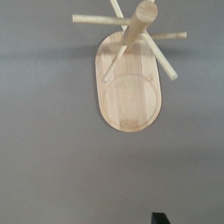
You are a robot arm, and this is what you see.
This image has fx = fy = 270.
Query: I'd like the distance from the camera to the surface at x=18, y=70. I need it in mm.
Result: 584 mm
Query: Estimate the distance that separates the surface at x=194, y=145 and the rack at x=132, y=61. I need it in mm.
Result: 239 mm
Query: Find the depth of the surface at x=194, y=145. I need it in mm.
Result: 625 mm
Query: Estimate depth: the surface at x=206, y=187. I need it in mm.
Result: 635 mm
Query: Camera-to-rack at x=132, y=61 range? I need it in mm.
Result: 589 mm
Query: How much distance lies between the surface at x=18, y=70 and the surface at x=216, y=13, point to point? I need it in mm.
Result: 444 mm
